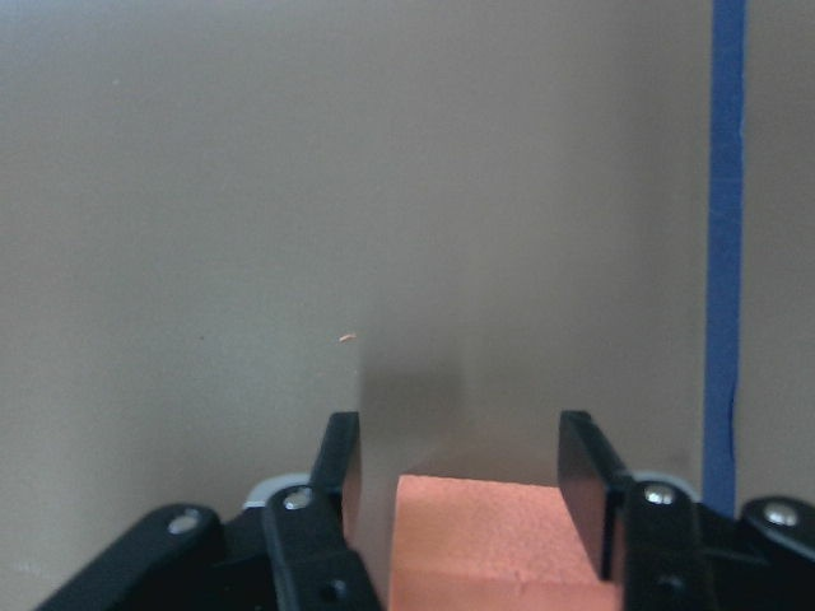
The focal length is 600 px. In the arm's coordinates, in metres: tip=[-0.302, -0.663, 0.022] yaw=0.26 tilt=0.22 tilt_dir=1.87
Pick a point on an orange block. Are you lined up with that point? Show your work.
Orange block: pixel (490, 542)
Where the gripper would land: (458, 431)
Error right in the image ≈ 0.005 m
Error up in the image ≈ -0.015 m
Image right, in the arm's axes = (cos(yaw), sin(yaw)) = (cos(0.26), sin(0.26)) = (0.966, 0.257)
Image up, in the arm's axes = (-sin(yaw), cos(yaw)) = (-0.257, 0.966)
Move = error right × image right + error up × image up = 0.005 × (0.966, 0.257) + (-0.015) × (-0.257, 0.966) = (0.009, -0.013) m
Goal = tip + move = (-0.302, -0.663) + (0.009, -0.013) = (-0.293, -0.676) m
Length of the move = √(0.009² + (-0.013)²) = 0.016 m
Lined up (within 0.02 m)? 0.016 < 0.02, so yes
